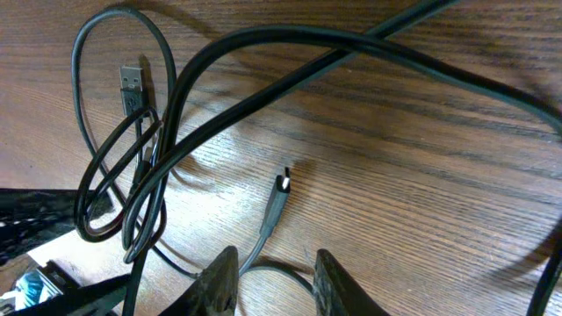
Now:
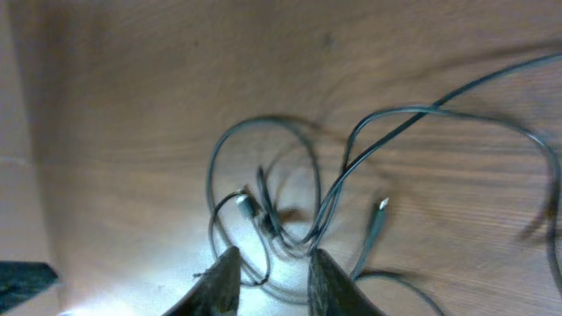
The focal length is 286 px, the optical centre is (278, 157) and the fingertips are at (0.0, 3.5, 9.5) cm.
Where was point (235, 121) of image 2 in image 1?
[100, 4]
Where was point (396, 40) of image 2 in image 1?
out of view
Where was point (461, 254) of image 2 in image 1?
[388, 269]
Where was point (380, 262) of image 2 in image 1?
[283, 251]
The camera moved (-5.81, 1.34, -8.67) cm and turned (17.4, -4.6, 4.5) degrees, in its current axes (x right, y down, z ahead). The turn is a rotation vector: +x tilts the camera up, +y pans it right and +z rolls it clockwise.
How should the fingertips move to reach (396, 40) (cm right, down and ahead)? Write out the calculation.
Match in image 1: out of view, so can't triangulate
Estimated depth: about 19.0 cm
Right of the camera = (x - centre x) * depth / focal length = (396 - 278) * 19.0 / 286 = 7.8 cm
Down from the camera = (y - centre y) * depth / focal length = (40 - 157) * 19.0 / 286 = -7.8 cm
Offset = (right, down, depth) - fingertips = (7.8, -7.8, 19.0) - (0.0, 3.5, 9.5) = (7.8, -11.3, 9.5) cm
Between the fingers? no
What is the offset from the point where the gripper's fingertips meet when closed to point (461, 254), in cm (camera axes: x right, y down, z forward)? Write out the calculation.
Match in image 1: (388, 269)
Lens distortion: small
With the camera's turn undone = (388, 269) rotated by (-17.4, 4.6, -4.5) degrees = (455, 381)
Disparity in y = 381 - 254 = 127 px
Pixels from centre = 381 - 157 = 224 px
Depth = (focal length * move down - pixels from centre * move ahead) / disparity = (286 * 1.34 - 224 * (-8.67)) / 127 = (383.24 - (-1942.08)) / 127 = 2325.32 / 127 = 18.3 cm
Right of the camera: about 11.9 cm
Down from the camera: about 6.4 cm
Offset = (right, down, depth) - fingertips = (11.9, 6.4, 18.3) - (0.0, 3.5, 9.5) = (11.9, 2.9, 8.8) cm
Between the fingers? no
